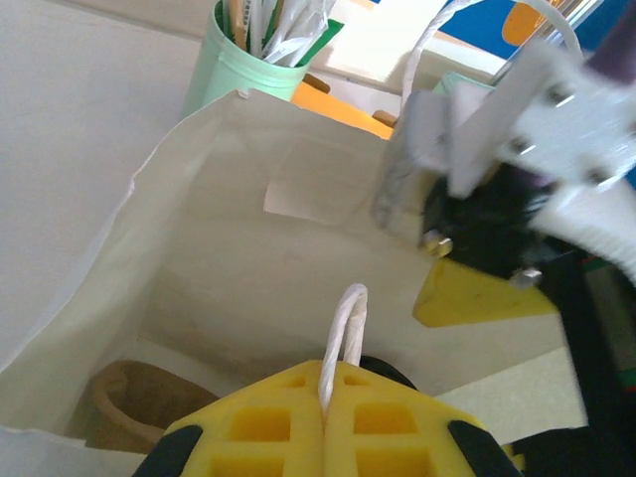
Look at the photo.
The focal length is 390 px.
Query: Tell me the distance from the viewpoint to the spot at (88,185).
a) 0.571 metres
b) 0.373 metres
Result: b
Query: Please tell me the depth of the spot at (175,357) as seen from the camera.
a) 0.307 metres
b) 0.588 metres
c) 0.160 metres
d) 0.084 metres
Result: a
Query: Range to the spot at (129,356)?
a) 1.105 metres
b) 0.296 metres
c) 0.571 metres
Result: b
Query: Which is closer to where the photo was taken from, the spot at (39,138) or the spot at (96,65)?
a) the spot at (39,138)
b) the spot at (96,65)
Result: a
